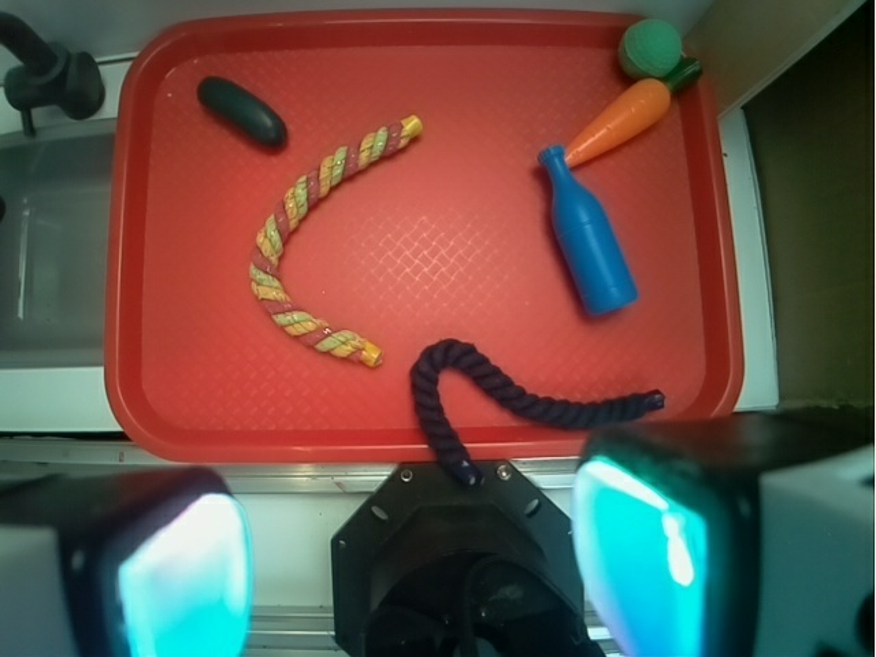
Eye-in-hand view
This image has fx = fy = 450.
With the gripper opened to 1.5 centimetres, will the orange toy carrot fit between the fingers?
(A) Yes
(B) No
(B)
depth of the orange toy carrot
(A) 27.7 centimetres
(B) 12.6 centimetres
(A)
Find the depth of the red tray.
(A) 27.2 centimetres
(B) 14.4 centimetres
(A)
The bright blue plastic bottle is how far from the camera?
(A) 25.8 centimetres
(B) 36.4 centimetres
(C) 18.2 centimetres
(A)
